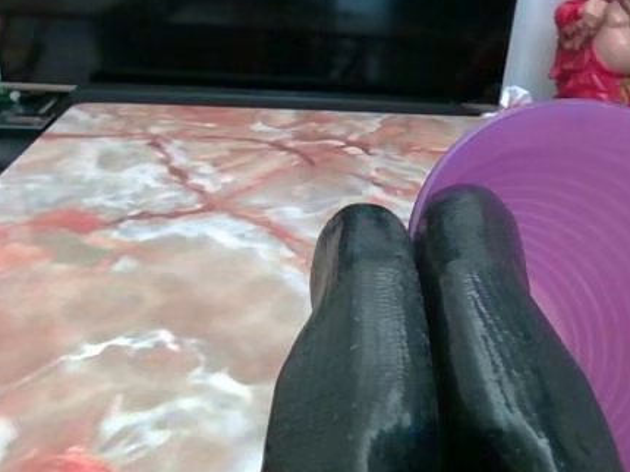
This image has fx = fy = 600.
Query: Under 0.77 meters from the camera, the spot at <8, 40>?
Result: no
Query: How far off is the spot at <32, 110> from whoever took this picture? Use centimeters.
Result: 120.6 centimeters
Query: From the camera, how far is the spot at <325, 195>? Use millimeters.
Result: 586 millimeters
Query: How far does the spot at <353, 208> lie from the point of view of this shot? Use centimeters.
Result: 10.3 centimeters
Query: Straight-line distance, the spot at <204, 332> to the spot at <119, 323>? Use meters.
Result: 0.055 meters
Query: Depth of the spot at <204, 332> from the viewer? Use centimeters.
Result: 38.2 centimeters
